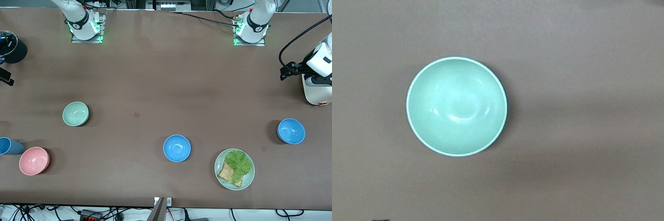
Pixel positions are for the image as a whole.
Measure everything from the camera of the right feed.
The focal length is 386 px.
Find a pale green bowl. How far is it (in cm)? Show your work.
Position in the image: (456, 107)
Opposite edges: (407, 107), (507, 107)
Span in the image = 507 - 407 = 100 px
Actual span: about 13.9 cm
Depth = focal length * actual span / span in the image = 386 * 13.9 / 100 = 53.7 cm
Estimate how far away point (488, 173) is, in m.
0.581
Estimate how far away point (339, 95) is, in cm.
56.7
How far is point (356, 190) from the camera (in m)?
0.585
